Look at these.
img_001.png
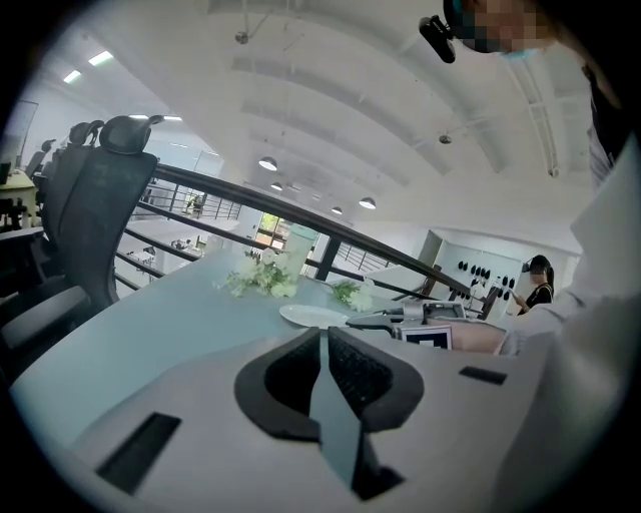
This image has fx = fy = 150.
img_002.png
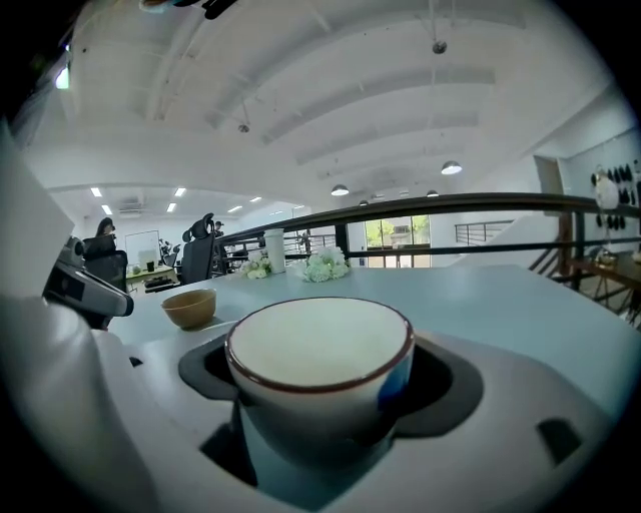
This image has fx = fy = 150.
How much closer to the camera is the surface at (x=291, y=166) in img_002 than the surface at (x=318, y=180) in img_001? 1.12 meters.
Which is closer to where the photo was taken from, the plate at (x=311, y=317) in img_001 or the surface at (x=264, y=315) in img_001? The surface at (x=264, y=315) in img_001.
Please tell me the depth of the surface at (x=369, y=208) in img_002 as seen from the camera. 0.66 meters.
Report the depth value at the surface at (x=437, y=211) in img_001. 3.15 meters.
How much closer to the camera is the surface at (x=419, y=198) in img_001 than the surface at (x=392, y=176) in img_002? 1.05 meters.
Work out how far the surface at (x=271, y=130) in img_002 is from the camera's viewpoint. 2.94 meters.
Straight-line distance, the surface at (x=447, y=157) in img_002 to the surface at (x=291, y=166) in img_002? 4.95 meters.
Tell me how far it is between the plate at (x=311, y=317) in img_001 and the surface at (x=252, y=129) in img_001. 5.40 meters.
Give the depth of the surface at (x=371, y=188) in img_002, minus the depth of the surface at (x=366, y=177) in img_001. 1.14 meters.
